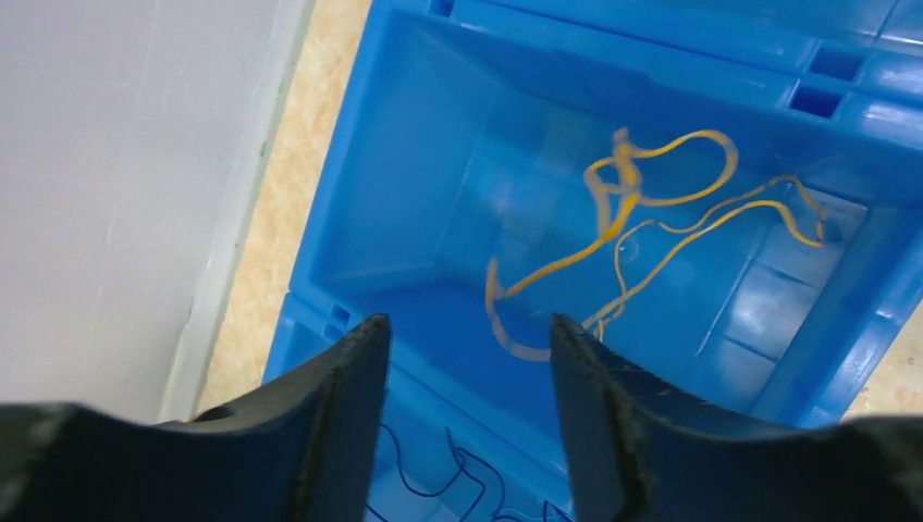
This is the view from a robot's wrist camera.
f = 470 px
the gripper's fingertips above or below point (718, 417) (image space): above
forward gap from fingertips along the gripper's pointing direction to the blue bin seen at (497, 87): 0.177 metres
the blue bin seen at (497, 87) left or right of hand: right
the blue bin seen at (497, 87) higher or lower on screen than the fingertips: higher
